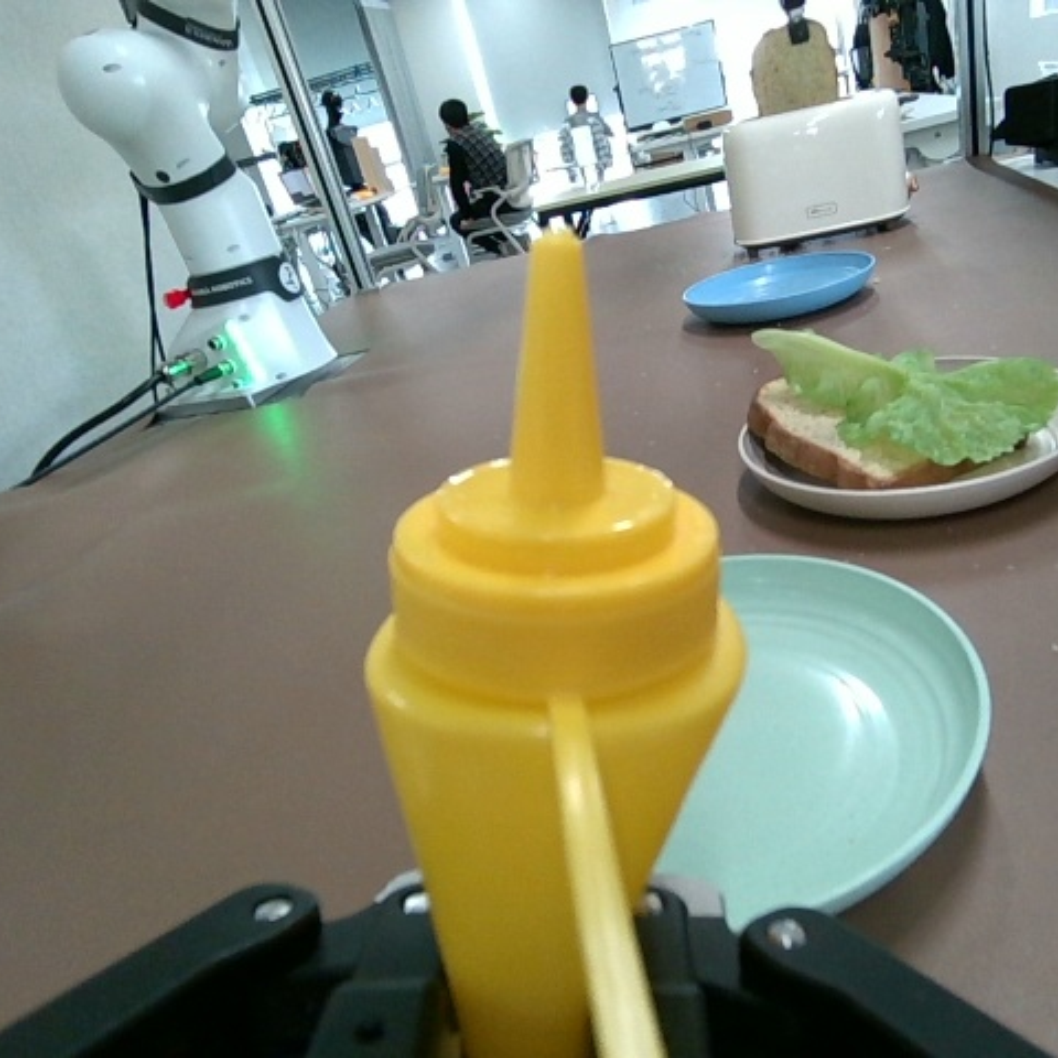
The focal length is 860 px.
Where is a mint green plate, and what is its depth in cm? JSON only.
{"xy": [843, 761], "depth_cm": 29.0}
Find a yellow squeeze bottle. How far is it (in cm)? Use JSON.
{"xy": [554, 662], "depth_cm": 8.4}
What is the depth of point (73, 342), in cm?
111.5
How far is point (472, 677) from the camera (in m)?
0.086
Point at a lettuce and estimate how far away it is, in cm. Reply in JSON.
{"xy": [970, 413], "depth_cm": 45.0}
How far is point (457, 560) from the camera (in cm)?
8.8
